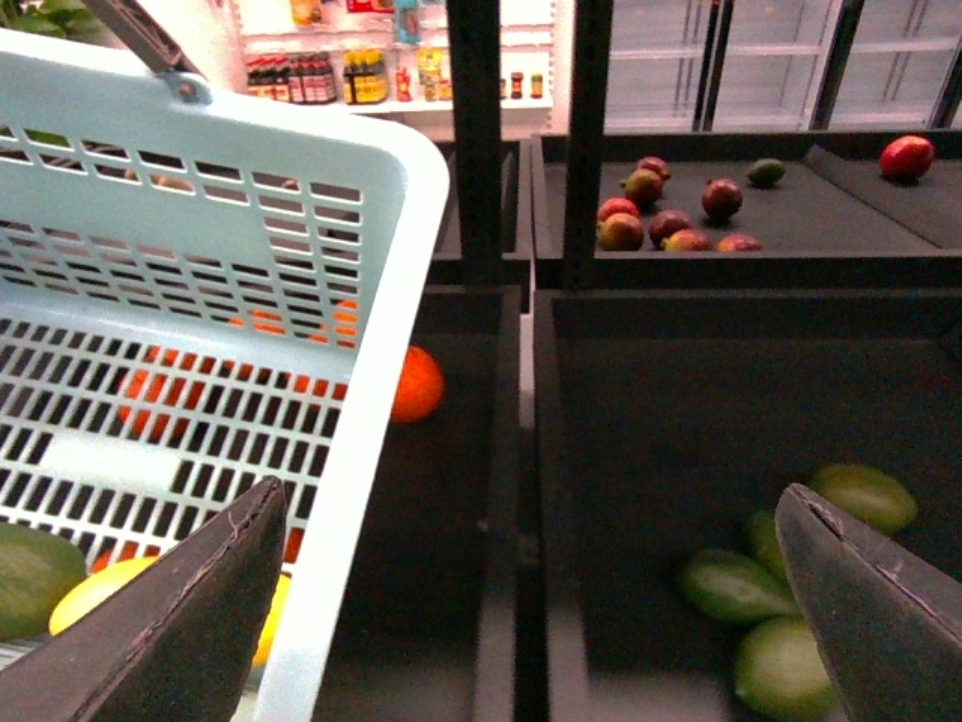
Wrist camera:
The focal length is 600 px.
<question>I need to line up with the avocado at pixel (26,581). How far sideways, in cm? Format: JSON Count right as positive.</question>
<answer>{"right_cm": -25.6}</answer>
<question>Would the hand remain short of the avocado at pixel (26,581) following a 8 cm forward move along its axis? Format: JSON</question>
<answer>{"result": true}</answer>
<question>Which direction, up or down in its own view, must the hand go to point right at the avocado at pixel (26,581)? Format: JSON</question>
<answer>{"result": "down"}</answer>
